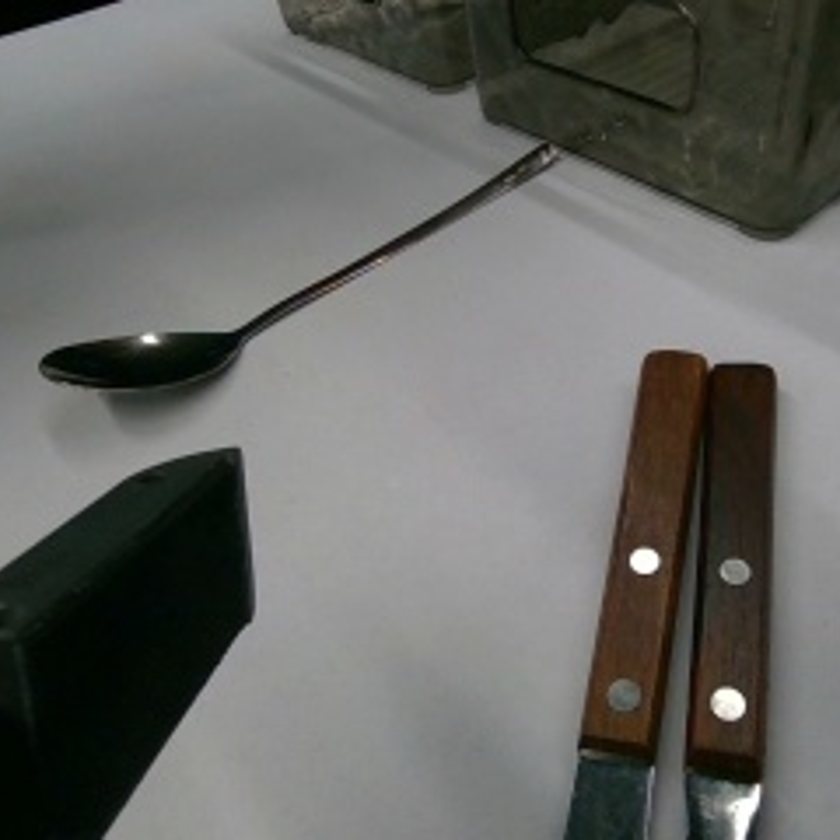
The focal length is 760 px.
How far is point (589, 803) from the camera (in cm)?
12.3
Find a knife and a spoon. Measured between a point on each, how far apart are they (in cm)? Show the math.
Knife: at (617, 722), depth ≈ 12.9 cm
Spoon: at (155, 358), depth ≈ 21.2 cm
Gap in the image plane ≈ 13.8 cm
Depth gap = 21.2 - 12.9 = 8.3 cm
Total distance = √(gap in the image plane² + depth gap²) = √(13.8² + 8.3²) = 16.1 cm
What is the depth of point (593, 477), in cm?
17.7
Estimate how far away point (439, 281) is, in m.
0.24
